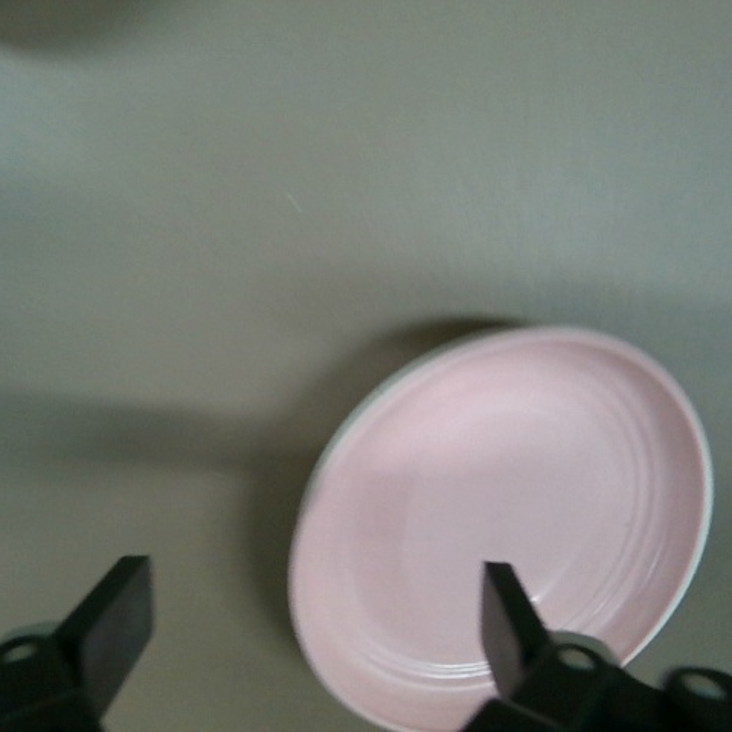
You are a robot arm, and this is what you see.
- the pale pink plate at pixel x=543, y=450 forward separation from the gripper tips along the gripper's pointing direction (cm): 9.9
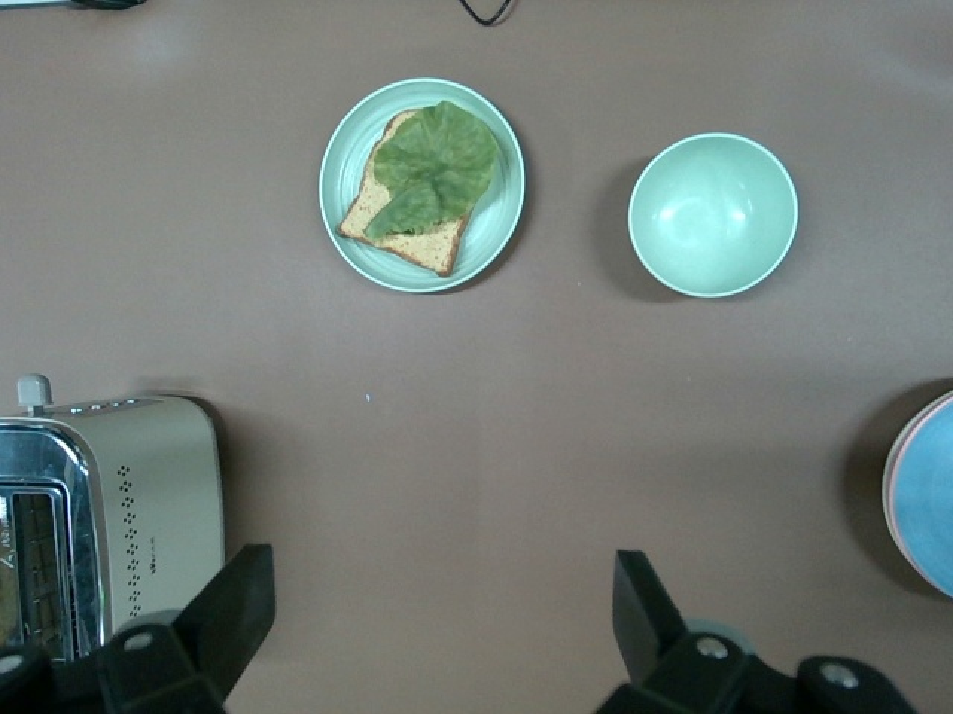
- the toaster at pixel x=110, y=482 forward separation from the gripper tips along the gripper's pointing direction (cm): 28.9
